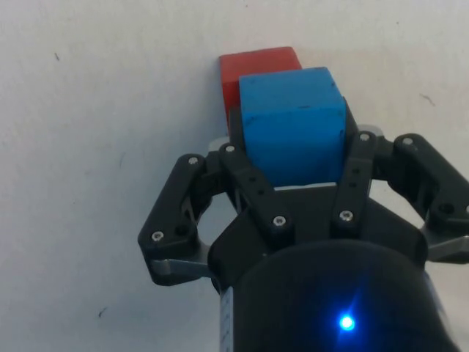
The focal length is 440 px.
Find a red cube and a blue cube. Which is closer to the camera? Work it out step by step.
Red cube: pixel (256, 64), depth: about 27.2 cm
Blue cube: pixel (293, 125), depth: about 19.2 cm
Compare the depths: 19.2 < 27.2
Answer: blue cube
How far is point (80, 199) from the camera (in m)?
0.35
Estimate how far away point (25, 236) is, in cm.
37.3
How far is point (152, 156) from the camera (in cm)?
33.6
